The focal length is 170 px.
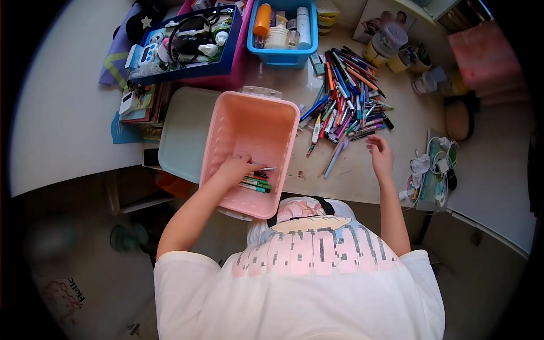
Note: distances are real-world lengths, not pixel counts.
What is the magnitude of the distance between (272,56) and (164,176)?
1089 mm

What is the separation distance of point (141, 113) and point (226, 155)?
34.5 centimetres

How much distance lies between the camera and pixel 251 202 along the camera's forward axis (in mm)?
488

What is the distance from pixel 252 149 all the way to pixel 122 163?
0.667 m

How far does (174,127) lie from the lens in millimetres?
517

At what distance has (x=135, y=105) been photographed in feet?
1.385

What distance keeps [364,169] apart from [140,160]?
3.171 ft

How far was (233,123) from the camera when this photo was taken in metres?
0.560

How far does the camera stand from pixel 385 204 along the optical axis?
1.186ft

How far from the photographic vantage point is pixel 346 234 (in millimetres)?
256

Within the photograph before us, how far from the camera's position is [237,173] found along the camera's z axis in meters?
0.463

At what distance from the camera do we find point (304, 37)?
1.297 feet

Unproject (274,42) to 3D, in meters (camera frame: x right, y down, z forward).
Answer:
(-0.008, -0.370, 0.398)

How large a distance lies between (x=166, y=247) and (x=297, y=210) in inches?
13.06

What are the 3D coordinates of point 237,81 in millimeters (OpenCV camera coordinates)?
(-133, -306, 525)

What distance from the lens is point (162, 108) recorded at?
51.3cm

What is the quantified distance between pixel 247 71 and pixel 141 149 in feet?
1.934

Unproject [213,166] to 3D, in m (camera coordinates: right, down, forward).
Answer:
(-0.179, -0.015, 0.472)
